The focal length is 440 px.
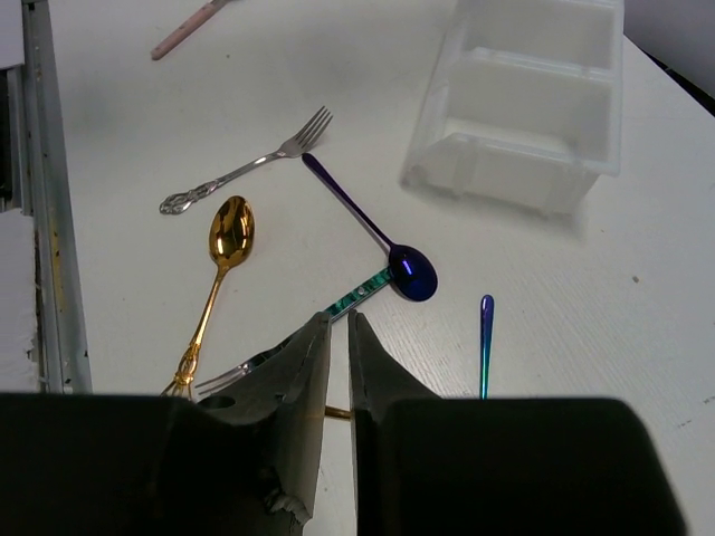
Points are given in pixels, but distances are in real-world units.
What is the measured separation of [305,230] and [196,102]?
0.231 m

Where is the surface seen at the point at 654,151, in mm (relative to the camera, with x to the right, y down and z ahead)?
(324, -135, 473)

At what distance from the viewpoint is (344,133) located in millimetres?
489

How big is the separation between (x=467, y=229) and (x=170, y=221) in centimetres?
29.5

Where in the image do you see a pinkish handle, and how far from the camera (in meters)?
[190,28], 0.576 meters

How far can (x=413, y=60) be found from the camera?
54.5cm

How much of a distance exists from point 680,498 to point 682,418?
6.0 cm

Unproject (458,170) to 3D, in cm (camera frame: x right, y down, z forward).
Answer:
(9.7, -10.0, 41.9)

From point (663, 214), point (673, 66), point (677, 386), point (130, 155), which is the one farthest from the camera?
point (673, 66)

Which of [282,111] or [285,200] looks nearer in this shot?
[285,200]

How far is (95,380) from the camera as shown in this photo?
0.362 meters

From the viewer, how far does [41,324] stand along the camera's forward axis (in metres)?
0.386

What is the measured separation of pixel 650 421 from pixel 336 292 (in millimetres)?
276

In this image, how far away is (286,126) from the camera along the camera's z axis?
0.494m

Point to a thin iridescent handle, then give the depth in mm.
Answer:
[486, 341], 374 mm

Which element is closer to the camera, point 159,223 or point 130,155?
point 159,223

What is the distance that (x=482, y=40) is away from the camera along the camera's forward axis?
1.755 ft

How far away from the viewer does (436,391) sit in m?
0.356

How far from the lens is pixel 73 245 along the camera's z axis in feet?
1.392
